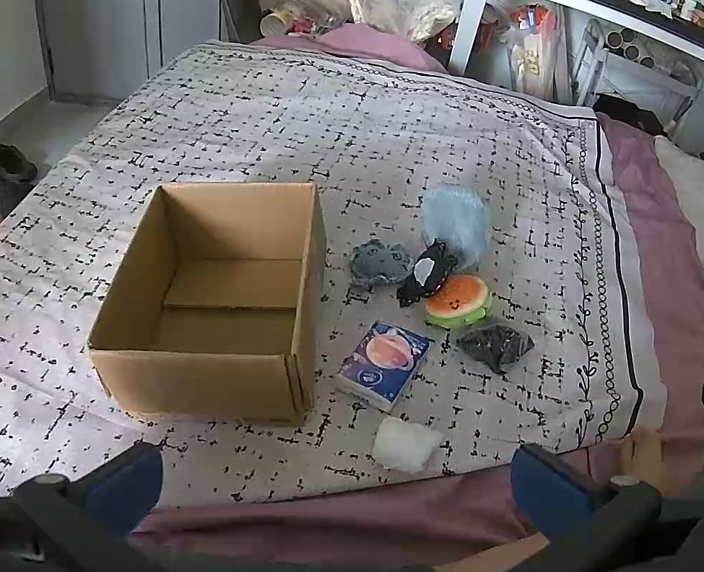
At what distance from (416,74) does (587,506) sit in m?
0.919

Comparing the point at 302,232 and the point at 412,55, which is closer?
the point at 302,232

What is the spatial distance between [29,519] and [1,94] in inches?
73.82

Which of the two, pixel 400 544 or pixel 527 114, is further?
pixel 527 114

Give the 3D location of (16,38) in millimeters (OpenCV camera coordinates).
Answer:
(-1107, -849, 1402)

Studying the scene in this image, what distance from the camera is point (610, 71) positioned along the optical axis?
1271mm

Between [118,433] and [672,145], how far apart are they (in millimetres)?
1011

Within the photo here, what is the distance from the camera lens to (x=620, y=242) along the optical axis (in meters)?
0.635

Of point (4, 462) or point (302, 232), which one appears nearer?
point (4, 462)

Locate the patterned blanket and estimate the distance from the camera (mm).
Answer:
[273,127], 734 mm

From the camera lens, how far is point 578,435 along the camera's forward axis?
0.424 meters

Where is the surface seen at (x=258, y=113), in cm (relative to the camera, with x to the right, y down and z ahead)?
(-13.7, -25.5, 75.7)

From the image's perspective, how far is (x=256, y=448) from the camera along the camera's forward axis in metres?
0.395

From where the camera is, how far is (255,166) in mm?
657

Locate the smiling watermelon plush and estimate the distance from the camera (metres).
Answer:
(458,300), 0.467 metres

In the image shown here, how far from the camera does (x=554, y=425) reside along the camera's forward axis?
0.417 meters

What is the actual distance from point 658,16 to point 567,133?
0.380 meters

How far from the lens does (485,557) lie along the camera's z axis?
1.112 feet

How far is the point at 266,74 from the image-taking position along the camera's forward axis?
33.20 inches

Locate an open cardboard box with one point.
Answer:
(211, 300)
